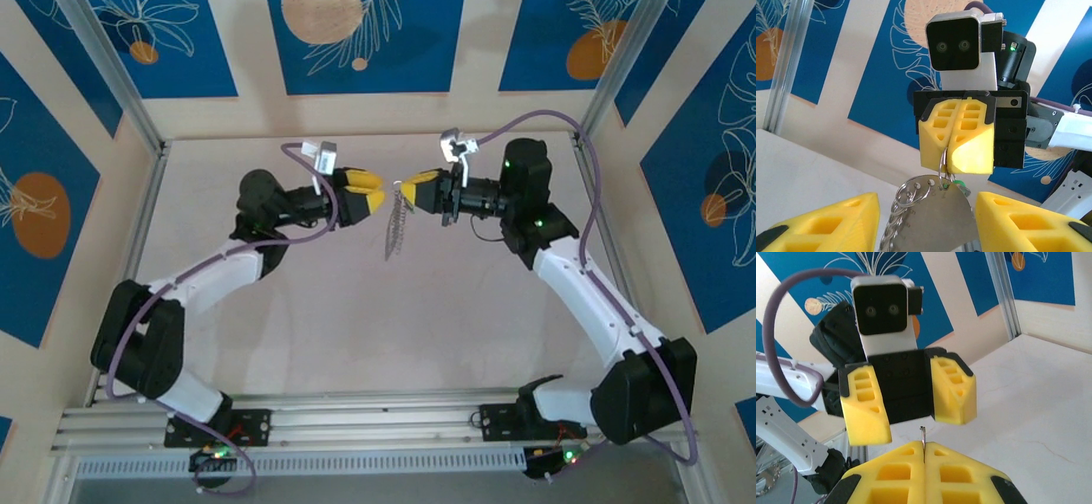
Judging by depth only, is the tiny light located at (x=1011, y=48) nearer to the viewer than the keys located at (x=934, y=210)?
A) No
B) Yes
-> A)
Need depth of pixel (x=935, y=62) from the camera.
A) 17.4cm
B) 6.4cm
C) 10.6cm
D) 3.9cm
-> A)
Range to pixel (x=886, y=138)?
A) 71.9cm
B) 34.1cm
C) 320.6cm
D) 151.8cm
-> A)
